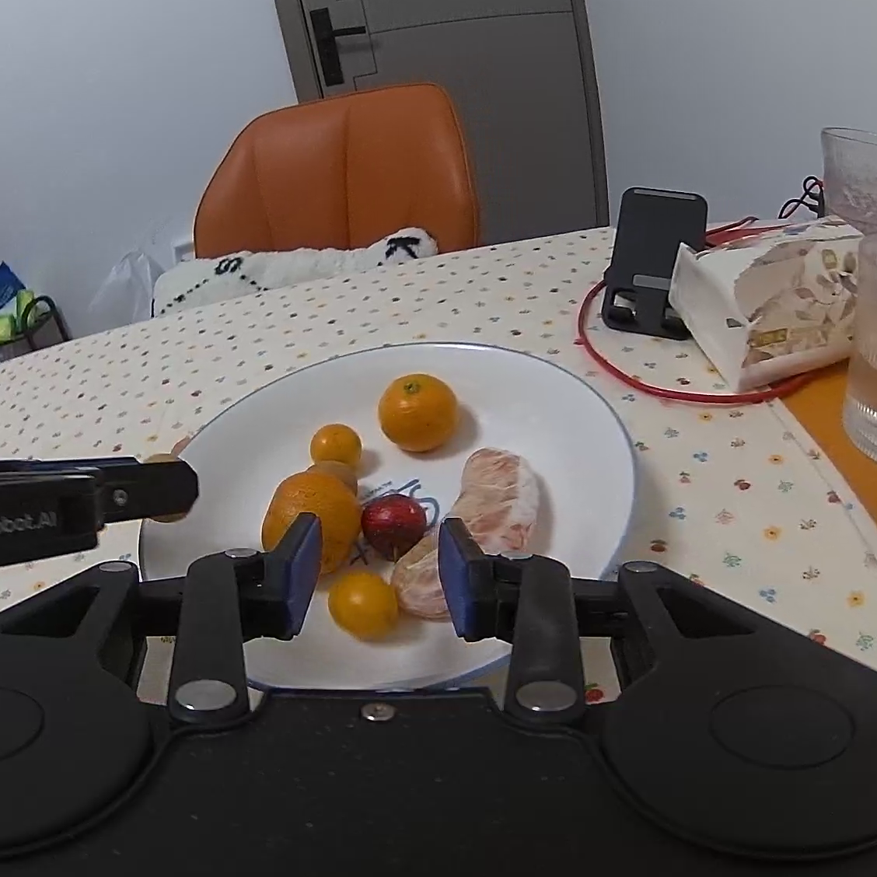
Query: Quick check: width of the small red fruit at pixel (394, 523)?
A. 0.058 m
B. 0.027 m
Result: B
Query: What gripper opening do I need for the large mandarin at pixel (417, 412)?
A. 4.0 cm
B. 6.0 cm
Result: A
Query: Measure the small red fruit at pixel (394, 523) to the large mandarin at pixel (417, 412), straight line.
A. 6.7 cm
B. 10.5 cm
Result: A
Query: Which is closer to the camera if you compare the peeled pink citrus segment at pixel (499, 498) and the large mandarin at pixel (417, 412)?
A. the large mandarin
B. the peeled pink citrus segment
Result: B
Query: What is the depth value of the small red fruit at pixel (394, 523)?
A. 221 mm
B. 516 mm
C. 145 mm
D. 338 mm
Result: A
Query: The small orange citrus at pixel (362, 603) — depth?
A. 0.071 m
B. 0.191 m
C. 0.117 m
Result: B
